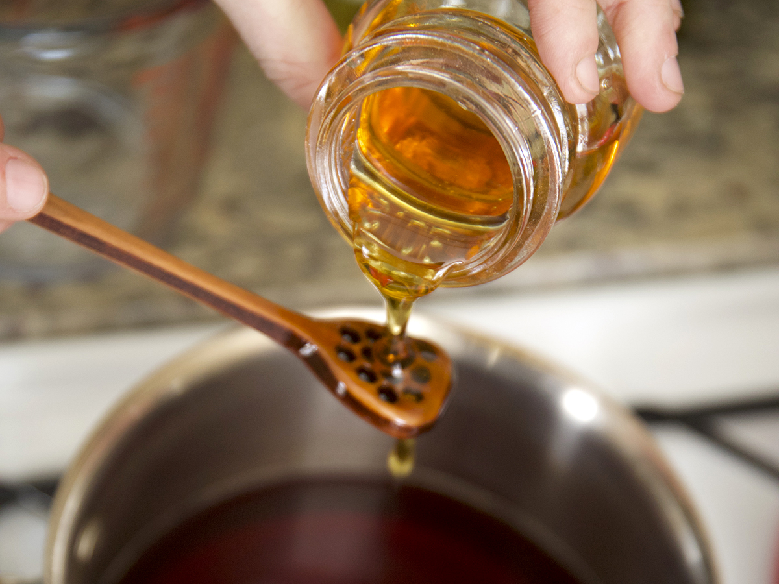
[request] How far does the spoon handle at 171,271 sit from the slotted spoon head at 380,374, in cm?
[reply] It's about 6.2 centimetres.
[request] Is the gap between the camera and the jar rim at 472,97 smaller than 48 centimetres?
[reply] Yes
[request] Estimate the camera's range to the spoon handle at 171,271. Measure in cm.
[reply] Roughly 30.9 centimetres from the viewpoint.
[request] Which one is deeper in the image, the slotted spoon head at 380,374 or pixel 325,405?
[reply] Probably pixel 325,405.
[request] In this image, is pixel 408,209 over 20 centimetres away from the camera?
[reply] Yes
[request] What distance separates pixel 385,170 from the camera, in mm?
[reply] That's 311 millimetres.
